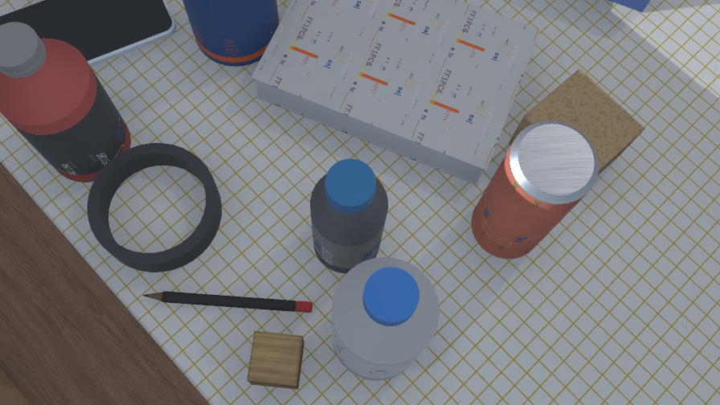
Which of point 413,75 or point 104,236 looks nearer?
point 104,236

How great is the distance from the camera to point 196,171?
1.755 feet

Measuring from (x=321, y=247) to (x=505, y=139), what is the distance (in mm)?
182

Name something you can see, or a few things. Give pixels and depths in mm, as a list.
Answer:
- bottle (382,317): 387 mm
- book (401,75): 557 mm
- block (276,360): 484 mm

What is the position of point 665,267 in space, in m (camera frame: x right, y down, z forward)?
(0.229, 0.049, 0.549)

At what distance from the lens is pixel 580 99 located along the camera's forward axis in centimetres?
53.5

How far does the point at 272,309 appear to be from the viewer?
0.523m

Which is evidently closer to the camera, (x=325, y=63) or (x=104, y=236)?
(x=104, y=236)

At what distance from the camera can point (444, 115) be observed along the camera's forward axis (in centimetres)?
54.8

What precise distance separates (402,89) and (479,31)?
80 millimetres

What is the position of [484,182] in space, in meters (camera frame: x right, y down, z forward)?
(0.097, -0.015, 0.566)

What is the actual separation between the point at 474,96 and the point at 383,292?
21.9 centimetres

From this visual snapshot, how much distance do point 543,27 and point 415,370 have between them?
0.997 feet

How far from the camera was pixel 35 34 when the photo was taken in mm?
430

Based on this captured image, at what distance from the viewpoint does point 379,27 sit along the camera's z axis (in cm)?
57.0

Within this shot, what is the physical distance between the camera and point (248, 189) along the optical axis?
0.557 metres

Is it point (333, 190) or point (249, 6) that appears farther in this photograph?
point (249, 6)

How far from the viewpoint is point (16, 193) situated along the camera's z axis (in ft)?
4.269
